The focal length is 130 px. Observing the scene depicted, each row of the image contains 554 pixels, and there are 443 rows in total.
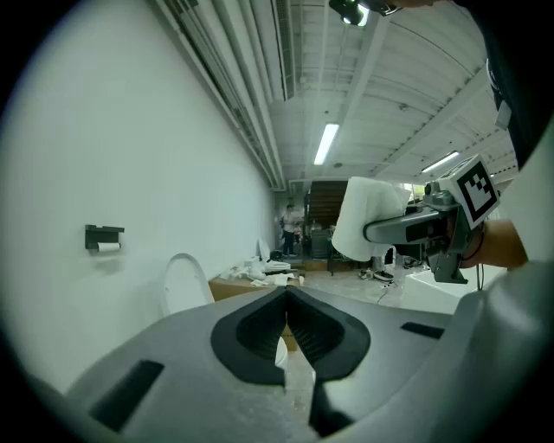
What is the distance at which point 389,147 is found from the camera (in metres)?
2.211

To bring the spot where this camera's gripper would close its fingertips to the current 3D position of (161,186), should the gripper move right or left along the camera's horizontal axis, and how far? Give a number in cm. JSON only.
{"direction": "left", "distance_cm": 77.8}

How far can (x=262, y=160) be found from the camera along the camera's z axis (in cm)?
264.3

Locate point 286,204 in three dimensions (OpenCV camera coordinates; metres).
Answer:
(0.198, -0.656, 4.893)

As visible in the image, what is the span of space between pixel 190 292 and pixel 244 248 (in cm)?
140.3

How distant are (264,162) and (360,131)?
81.14 inches

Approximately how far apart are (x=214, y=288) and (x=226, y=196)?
3.462 feet

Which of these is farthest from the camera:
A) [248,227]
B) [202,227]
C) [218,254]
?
[248,227]

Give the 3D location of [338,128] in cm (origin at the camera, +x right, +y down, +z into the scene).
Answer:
(96.7, -156.4, 180.1)

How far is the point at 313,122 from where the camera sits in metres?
1.646

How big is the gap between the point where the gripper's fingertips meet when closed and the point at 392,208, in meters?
0.150

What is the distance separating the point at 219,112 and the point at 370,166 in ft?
12.702

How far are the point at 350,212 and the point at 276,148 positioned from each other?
2385mm

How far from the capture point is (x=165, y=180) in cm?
68.4

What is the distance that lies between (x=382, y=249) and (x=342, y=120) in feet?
7.699

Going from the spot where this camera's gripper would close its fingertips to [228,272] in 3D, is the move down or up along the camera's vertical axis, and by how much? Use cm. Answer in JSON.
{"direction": "down", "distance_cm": 48.1}

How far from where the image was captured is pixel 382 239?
13.8cm

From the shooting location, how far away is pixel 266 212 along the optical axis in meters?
3.612

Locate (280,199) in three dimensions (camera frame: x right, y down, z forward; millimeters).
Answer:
(-31, -856, 4900)

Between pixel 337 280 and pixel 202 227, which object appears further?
pixel 337 280

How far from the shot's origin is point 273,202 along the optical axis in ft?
15.489

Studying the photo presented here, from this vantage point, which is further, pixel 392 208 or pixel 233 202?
pixel 233 202

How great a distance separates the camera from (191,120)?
0.819 metres

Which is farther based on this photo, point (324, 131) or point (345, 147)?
point (345, 147)

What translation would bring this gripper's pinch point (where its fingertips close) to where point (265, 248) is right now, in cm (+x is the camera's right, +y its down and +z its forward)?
(-35.3, 54.4, 273.7)

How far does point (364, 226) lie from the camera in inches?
6.31

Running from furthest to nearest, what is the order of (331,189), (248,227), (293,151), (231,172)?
(331,189) > (293,151) > (248,227) > (231,172)
